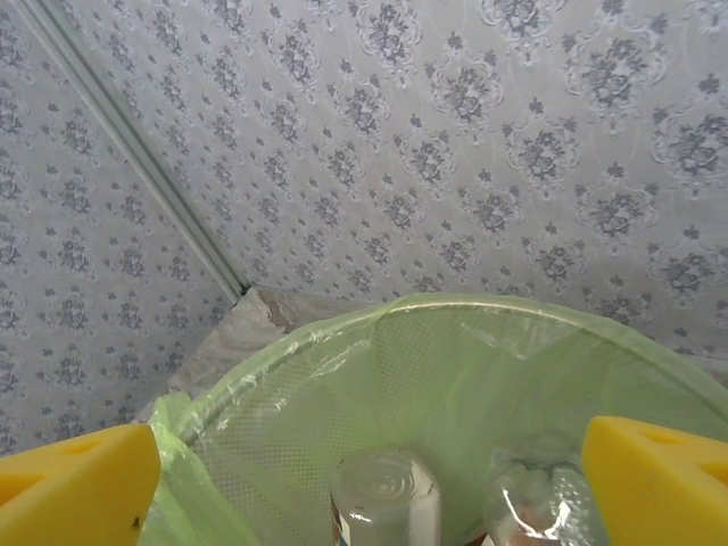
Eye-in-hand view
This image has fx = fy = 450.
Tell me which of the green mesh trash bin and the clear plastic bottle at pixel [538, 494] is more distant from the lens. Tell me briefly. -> That would be the green mesh trash bin.
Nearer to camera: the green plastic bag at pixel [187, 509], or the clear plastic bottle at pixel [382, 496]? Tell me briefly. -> The green plastic bag sits closer.
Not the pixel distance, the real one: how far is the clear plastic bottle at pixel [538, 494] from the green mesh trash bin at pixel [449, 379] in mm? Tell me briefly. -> It comes to 70 mm.
